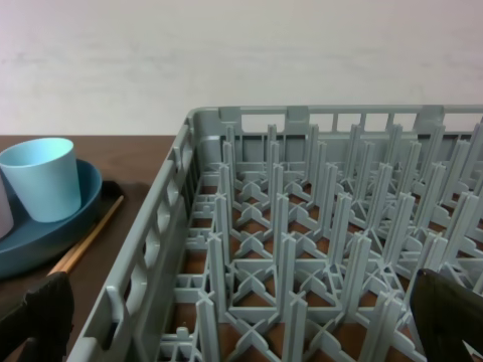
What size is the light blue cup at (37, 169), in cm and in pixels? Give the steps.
Real span ≈ 9.8 cm
Edge pixels: (32, 139), (48, 222)
Span in pixels = √((48 − 32)² + (222 − 139)²) = 85 px
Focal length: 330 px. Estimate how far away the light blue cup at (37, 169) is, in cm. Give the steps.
Distance from the camera = focal length × real span ÷ span in pixels = 330 × 9.8 ÷ 85 = 38.0 cm
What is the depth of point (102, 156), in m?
0.55
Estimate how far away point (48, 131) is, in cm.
63.1
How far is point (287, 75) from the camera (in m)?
0.56
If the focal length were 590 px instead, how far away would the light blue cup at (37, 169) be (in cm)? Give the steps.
Distance from the camera = focal length × real span ÷ span in pixels = 590 × 9.8 ÷ 85 = 68.0 cm
